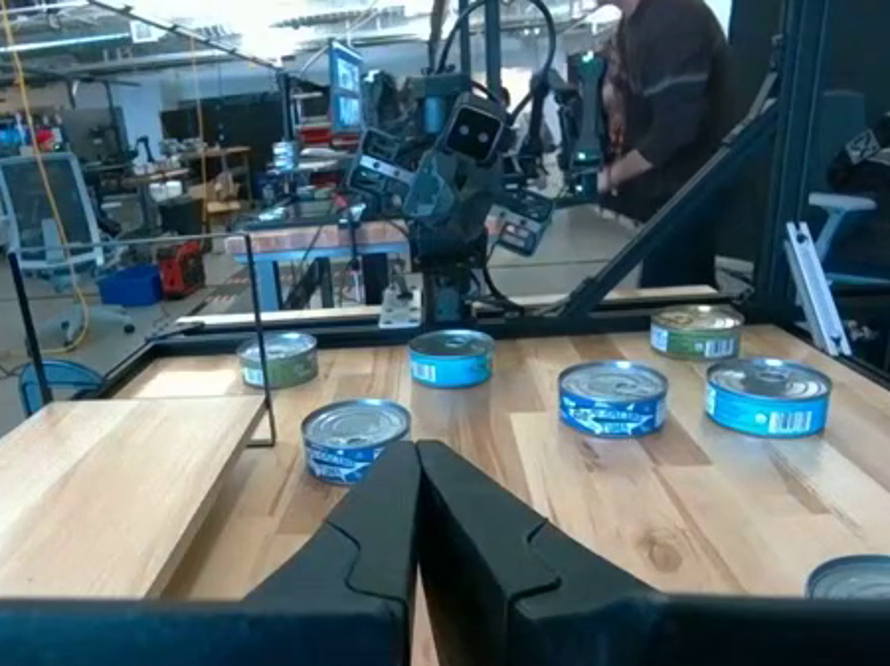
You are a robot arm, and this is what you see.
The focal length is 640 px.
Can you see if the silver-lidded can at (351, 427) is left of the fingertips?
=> Yep.
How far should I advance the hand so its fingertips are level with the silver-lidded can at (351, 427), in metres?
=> Approximately 0.353 m.
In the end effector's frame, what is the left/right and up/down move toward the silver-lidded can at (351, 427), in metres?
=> 0.020 m left and 0.162 m down.
